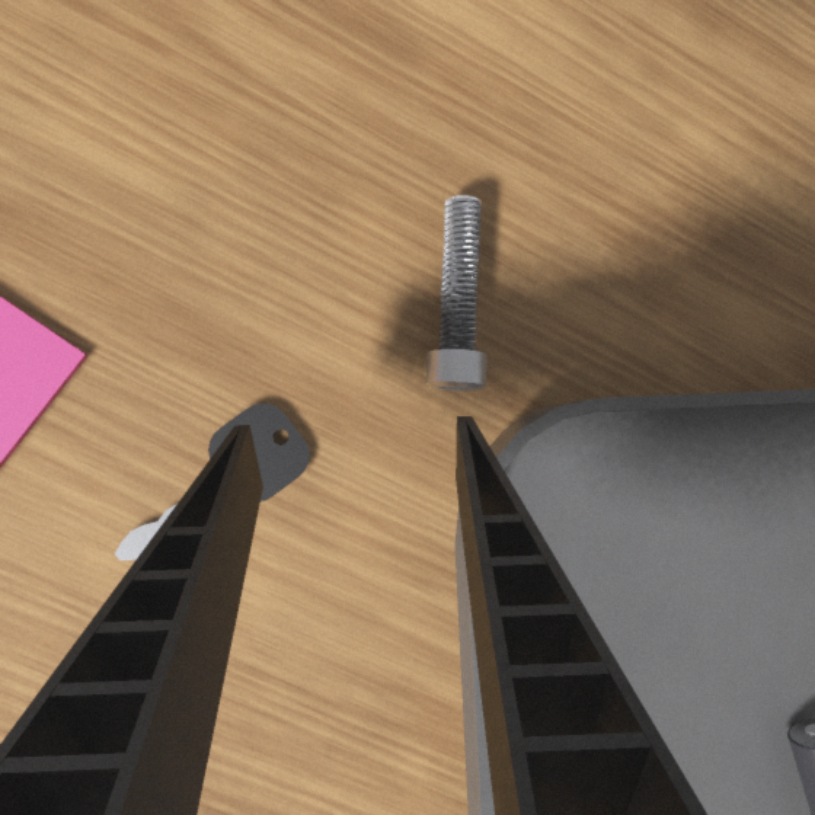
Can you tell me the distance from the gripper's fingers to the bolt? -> ~2.3 in.
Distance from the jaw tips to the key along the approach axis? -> ~1.2 in.
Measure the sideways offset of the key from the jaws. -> 0.9 in left.
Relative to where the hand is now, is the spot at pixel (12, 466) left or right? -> Left.
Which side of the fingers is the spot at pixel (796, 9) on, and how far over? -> 5.2 in right.
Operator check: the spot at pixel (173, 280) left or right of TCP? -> Left.
